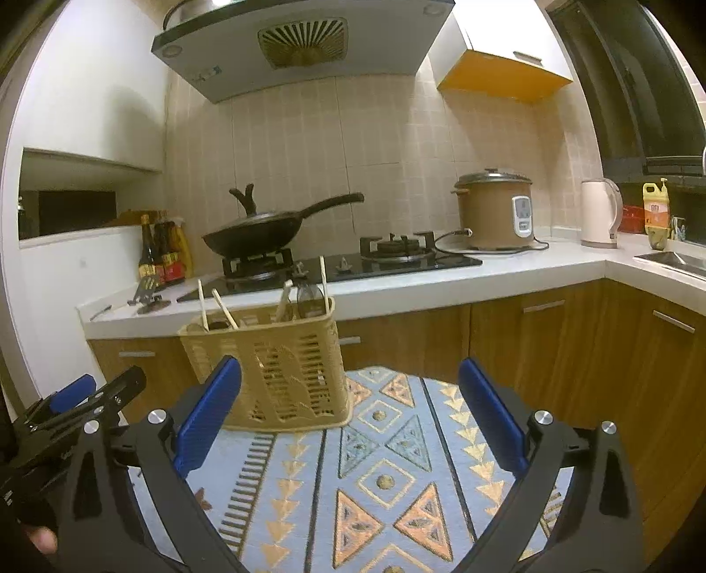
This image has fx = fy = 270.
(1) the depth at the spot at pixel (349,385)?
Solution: The depth is 0.374 m.
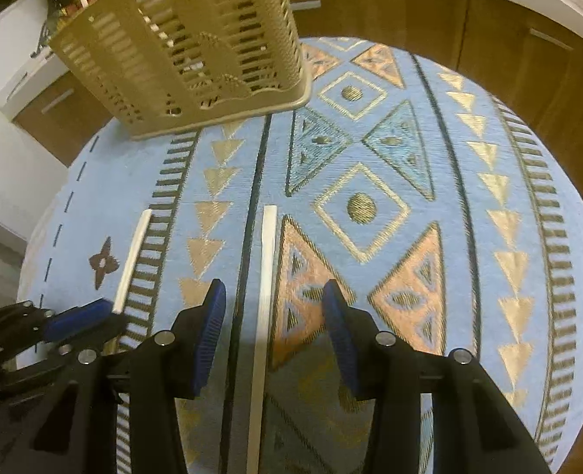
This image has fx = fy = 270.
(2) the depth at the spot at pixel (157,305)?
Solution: The depth is 0.153 m.
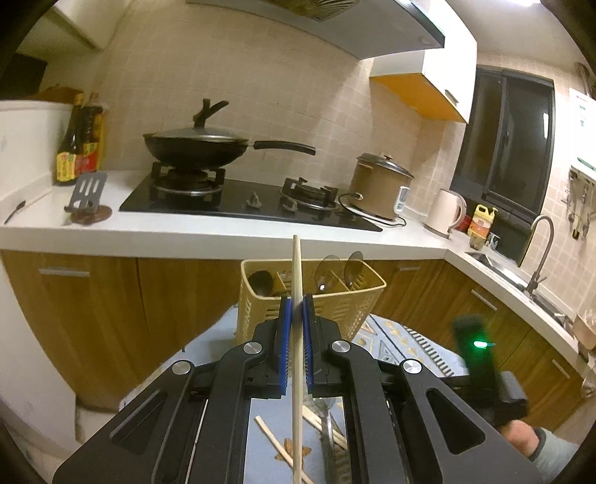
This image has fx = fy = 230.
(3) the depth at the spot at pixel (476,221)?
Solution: The depth is 1.131 m.
